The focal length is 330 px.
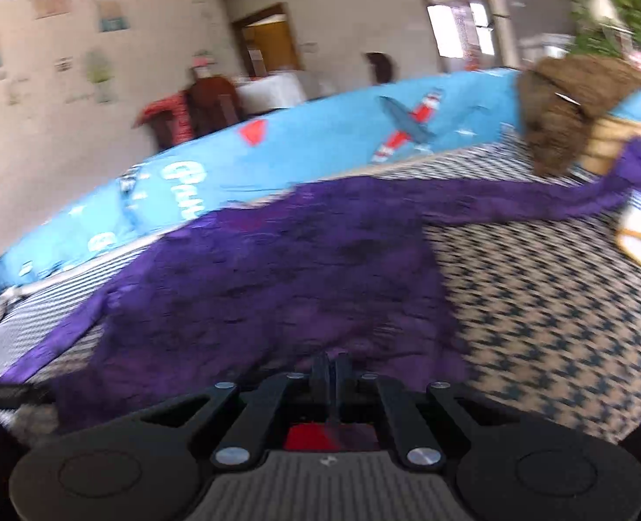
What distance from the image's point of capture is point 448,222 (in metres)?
0.35

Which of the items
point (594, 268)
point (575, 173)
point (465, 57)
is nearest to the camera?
point (594, 268)

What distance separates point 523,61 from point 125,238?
2.18 m

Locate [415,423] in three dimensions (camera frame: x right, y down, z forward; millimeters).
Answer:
(21, 36, 64)

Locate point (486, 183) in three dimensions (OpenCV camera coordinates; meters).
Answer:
(0.234, -0.113, 0.411)

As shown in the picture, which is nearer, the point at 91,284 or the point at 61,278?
the point at 91,284

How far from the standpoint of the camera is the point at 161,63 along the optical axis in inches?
78.70

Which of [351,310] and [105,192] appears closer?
[351,310]

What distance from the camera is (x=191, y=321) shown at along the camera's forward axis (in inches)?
13.65

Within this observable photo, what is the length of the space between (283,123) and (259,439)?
0.63m

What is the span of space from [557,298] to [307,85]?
7.458 ft

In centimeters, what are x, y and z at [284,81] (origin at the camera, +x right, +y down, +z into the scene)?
(-23.4, -114.6, 184.4)

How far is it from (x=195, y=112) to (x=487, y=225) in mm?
1729

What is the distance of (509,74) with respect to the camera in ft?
1.69

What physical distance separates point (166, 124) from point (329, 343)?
194.5 cm

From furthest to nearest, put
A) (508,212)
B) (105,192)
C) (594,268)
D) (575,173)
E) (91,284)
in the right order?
(105,192), (91,284), (575,173), (508,212), (594,268)

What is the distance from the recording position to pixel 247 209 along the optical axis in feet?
1.89

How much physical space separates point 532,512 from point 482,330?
0.21m

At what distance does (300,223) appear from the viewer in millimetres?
470

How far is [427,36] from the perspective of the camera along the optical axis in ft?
10.26

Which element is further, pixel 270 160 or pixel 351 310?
pixel 270 160

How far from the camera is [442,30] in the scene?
120.79 inches

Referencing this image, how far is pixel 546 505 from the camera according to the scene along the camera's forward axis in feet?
0.11
